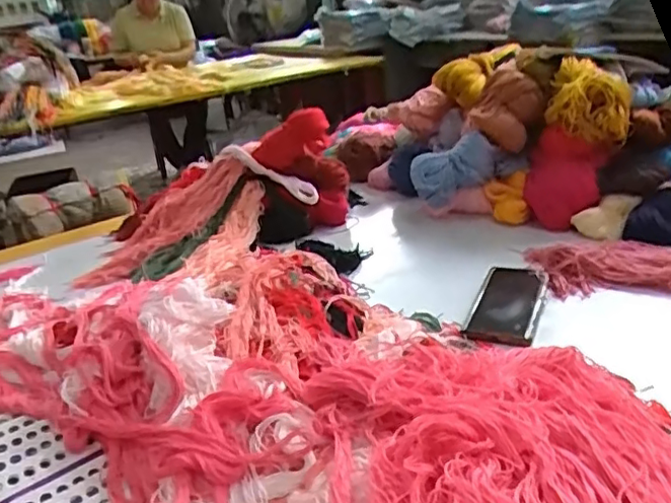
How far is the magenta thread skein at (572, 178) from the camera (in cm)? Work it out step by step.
Edges: (575, 136), (551, 230)
Actual size across the line of sight ~ 14.7 cm
Size in pixels = sqrt((575 - 551)**2 + (230 - 136)**2) = 97 px
Focal length ~ 610 px
Distance from the camera = focal length * actual size / size in pixels = 610 * 14.7 / 97 = 92.4 cm
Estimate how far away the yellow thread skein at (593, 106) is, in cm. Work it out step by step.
Edges: (547, 102), (630, 122)
Actual size across the line of sight ~ 12.6 cm
Size in pixels = sqrt((630 - 547)**2 + (122 - 102)**2) = 85 px
Distance from the camera = focal length * actual size / size in pixels = 610 * 12.6 / 85 = 90.4 cm
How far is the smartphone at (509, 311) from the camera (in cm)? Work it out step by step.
Edges: (520, 268), (496, 343)
Actual size across the line of sight ~ 9.2 cm
Size in pixels = sqrt((520 - 496)**2 + (343 - 268)**2) = 79 px
Distance from the camera = focal length * actual size / size in pixels = 610 * 9.2 / 79 = 71.0 cm
